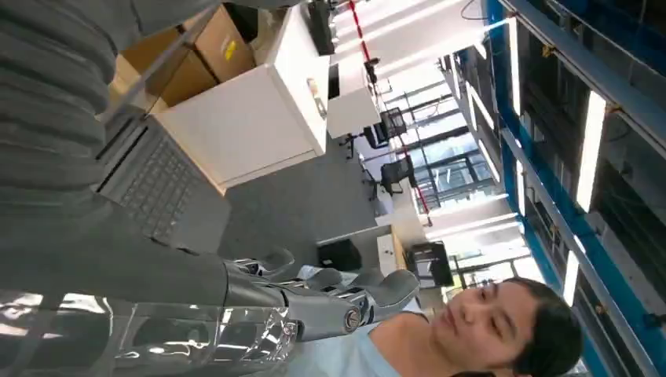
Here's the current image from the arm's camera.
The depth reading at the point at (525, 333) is 57.9 cm.
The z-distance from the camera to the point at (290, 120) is 65.3 cm.
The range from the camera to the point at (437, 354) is 65.2 cm.
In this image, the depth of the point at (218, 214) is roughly 71.2 cm.
